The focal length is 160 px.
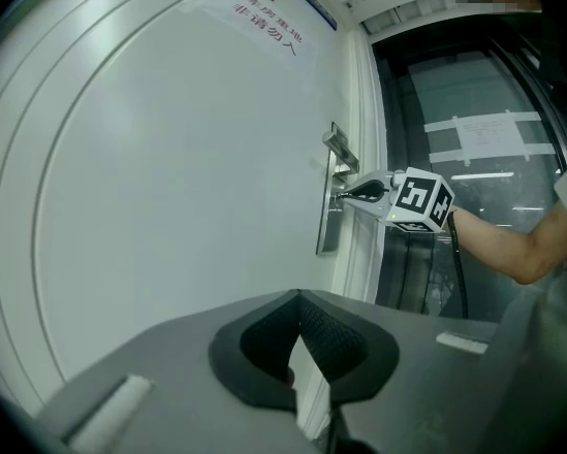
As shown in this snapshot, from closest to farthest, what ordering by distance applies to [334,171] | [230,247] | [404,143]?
[230,247]
[334,171]
[404,143]

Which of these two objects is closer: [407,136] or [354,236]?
[354,236]

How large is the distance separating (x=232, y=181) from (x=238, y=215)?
0.049 metres

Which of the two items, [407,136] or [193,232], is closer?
[193,232]

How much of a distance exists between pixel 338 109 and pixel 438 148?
0.591 metres

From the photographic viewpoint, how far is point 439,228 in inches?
6.51

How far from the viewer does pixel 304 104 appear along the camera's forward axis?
277 mm

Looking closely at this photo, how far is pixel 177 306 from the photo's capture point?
0.574ft

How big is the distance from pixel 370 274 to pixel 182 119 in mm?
522

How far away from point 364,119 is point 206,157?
0.483m

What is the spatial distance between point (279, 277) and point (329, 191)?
8.36 inches

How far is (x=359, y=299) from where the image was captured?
37.8 centimetres

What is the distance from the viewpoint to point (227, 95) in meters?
0.185

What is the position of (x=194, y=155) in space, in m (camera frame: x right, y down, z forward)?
(-0.115, -0.089, 0.175)

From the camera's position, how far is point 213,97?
0.173 metres

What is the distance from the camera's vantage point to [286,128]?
256 millimetres

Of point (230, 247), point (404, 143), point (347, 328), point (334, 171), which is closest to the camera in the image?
point (347, 328)

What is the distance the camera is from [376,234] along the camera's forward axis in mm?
403

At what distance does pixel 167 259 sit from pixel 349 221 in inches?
14.49

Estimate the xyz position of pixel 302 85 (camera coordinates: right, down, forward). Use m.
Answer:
(0.034, -0.320, 0.268)

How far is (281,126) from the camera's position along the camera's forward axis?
249mm

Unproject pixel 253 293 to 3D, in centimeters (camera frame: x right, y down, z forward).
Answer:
(-4.9, 10.7, 24.2)

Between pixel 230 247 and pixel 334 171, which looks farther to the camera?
pixel 334 171
